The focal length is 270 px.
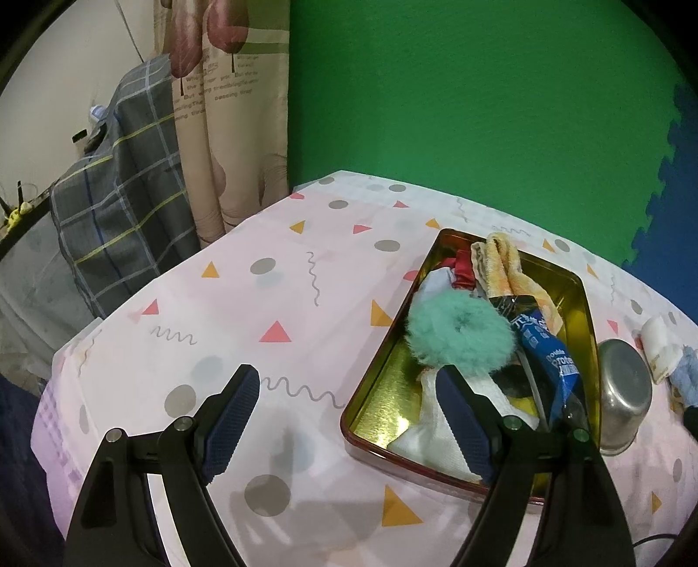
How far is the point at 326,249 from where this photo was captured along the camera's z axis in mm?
328

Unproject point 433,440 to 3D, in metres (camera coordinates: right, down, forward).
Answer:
(0.053, 0.088, 0.142)

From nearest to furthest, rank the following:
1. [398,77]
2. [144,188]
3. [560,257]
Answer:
[560,257], [398,77], [144,188]

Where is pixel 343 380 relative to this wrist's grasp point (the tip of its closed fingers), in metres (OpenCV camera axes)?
(-0.003, 0.032, 0.073)

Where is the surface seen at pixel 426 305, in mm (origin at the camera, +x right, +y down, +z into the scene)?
(56, 7, 184)

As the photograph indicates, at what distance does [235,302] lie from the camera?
0.879 ft

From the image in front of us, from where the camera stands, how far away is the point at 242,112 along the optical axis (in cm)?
34.7

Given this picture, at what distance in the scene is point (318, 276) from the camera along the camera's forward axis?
0.959ft

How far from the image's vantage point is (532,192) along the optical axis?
13.97 inches

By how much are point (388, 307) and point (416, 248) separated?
0.11 meters

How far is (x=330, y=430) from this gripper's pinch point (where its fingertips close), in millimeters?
77

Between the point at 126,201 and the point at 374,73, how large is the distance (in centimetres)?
59.7

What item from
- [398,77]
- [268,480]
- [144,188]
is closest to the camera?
[268,480]

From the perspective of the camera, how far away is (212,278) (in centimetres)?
29.7

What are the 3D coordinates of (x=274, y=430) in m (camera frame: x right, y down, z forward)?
(-0.053, 0.098, 0.174)

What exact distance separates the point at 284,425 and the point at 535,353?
18.3cm

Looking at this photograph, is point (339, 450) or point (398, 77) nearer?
point (339, 450)

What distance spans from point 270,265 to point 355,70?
43.3cm

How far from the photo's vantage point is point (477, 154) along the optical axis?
1.245 feet

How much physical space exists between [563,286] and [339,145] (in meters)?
0.51

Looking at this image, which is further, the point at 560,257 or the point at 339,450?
the point at 560,257

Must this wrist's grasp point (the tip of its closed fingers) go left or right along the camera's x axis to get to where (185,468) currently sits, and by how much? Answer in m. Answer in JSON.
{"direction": "left", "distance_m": 0.044}

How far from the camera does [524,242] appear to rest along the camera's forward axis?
33.8cm

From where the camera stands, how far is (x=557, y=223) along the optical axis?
1.152 feet

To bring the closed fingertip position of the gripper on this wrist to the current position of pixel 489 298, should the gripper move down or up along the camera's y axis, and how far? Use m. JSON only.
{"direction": "up", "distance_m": 0.033}

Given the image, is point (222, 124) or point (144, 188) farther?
point (144, 188)

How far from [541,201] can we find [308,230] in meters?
0.39
